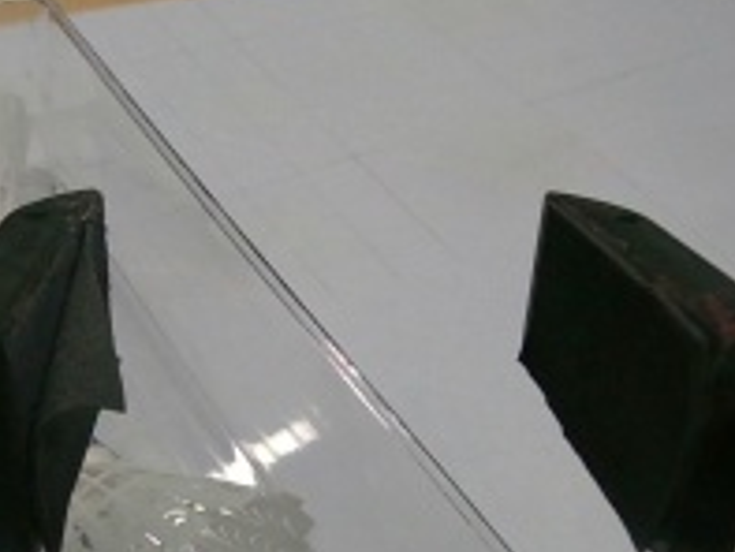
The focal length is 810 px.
How far into the scene is the point at (166, 326), counting from the camera, in cm? Just the number.
27.6
Range to the point at (397, 348), in cm? Just the number.
29.6
Tell me the distance from the camera to the point at (277, 449). Use cm. Just the number.
25.3
The point at (617, 397) and the point at (707, 244): how much farther off is the second one, in cm? Just the number.
29.3
Quick one: the point at (416, 192) nearer the lens than the point at (680, 169)? (yes/no)
Yes.
What's the distance between the point at (416, 192) and the point at (397, 348), in cm? Just the number.
9.3
